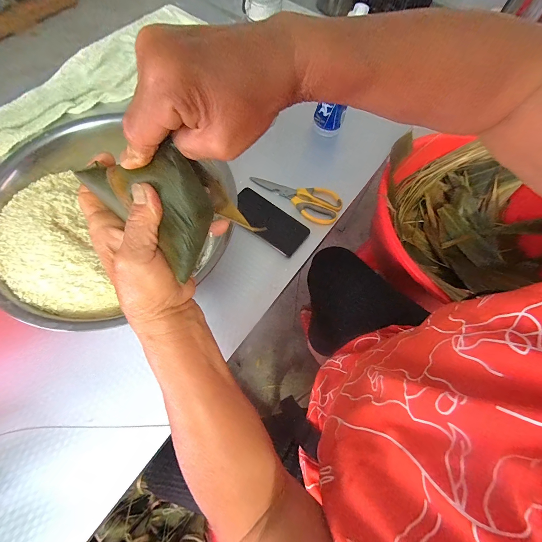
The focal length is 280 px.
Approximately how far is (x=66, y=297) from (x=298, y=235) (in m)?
0.384

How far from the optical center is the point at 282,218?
54.8 centimetres

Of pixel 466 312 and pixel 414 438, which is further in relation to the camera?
pixel 466 312

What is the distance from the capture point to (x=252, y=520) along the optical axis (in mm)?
210

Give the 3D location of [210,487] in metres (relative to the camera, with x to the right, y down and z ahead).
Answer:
(-0.046, 0.163, 0.208)

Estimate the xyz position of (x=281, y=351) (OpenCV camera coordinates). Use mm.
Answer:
(36, 286, 976)

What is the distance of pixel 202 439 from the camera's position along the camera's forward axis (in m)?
0.208

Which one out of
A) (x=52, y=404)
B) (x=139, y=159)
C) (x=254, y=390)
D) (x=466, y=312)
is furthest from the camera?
(x=254, y=390)

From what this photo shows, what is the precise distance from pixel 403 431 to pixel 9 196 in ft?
2.048

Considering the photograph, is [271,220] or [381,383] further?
[271,220]

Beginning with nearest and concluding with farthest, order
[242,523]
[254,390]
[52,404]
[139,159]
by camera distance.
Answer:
1. [139,159]
2. [242,523]
3. [52,404]
4. [254,390]

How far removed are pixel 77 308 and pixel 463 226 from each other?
912mm

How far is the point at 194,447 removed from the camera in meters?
0.208

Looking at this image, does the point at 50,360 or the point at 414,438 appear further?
the point at 50,360

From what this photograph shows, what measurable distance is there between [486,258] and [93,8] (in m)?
2.322

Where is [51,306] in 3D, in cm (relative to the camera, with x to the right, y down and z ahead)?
(-29.5, 4.8, 37.0)

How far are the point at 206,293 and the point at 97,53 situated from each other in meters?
0.701

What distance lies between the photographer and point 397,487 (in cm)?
18.7

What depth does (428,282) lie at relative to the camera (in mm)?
572

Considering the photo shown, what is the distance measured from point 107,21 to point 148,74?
2238 mm

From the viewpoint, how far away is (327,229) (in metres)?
0.549

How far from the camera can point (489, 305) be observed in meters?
0.229

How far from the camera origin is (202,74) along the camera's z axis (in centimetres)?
13.9
